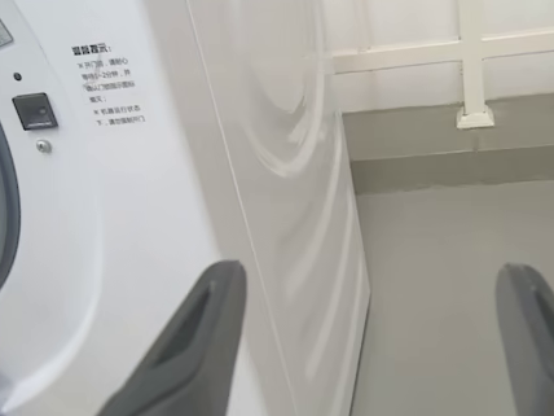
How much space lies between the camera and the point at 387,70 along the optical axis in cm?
136.2

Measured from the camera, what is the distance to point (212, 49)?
419mm

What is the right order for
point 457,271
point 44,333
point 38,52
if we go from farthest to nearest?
point 457,271
point 44,333
point 38,52

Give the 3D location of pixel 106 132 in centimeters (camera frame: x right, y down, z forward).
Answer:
(-9.8, -4.3, 38.0)

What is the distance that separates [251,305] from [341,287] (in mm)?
313

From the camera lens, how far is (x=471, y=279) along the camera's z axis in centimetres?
94.1

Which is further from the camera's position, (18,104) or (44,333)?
(44,333)

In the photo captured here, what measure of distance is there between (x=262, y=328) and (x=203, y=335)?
38.3cm

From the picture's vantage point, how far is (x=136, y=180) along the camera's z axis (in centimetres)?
39.1

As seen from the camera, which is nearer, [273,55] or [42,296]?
[42,296]

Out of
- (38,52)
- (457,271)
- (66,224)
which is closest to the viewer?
(38,52)

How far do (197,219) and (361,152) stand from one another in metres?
0.897

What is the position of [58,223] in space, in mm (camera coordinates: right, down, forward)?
(-147, 11, 445)

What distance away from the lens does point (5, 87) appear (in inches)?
15.93

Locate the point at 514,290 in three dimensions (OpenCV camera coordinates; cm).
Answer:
(3.8, 1.3, 9.9)

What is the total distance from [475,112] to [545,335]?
1245 millimetres

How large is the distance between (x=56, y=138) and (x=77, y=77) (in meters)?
0.060

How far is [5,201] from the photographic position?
44.8 cm

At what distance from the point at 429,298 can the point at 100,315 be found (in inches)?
23.14

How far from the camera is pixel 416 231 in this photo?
110.5 cm

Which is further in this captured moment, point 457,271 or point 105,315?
point 457,271

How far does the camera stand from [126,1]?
0.342m

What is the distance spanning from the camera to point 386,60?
1268 millimetres
